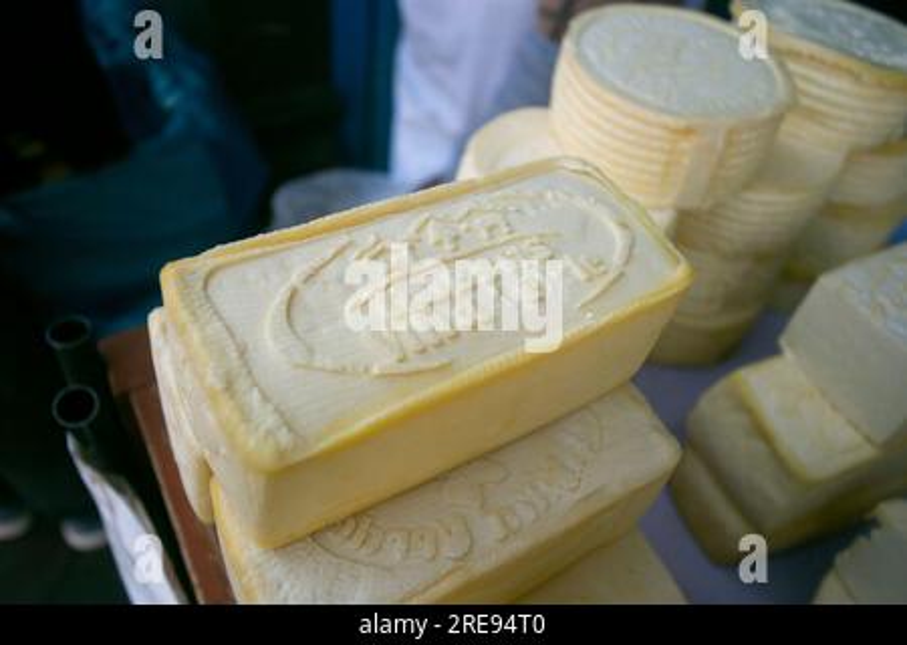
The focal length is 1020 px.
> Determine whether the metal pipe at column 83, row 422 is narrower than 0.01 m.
No
